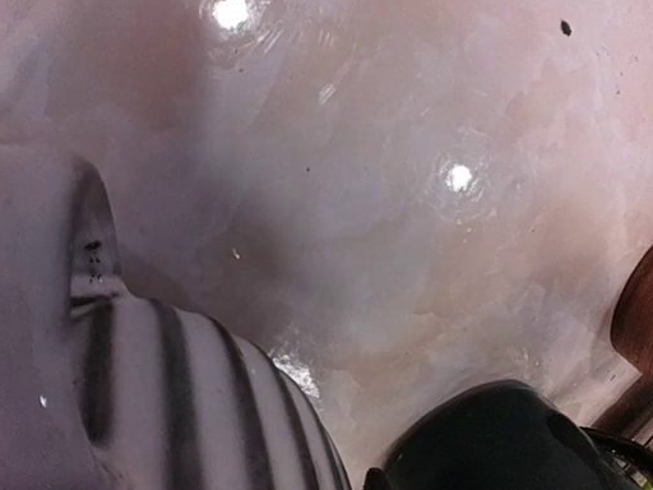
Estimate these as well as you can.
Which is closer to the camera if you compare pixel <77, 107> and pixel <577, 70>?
Pixel <77, 107>.
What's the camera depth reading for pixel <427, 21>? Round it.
9 cm.
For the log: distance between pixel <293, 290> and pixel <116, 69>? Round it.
7 cm.
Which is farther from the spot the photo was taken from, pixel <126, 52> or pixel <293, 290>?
Pixel <293, 290>.
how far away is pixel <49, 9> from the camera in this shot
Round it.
7 cm.
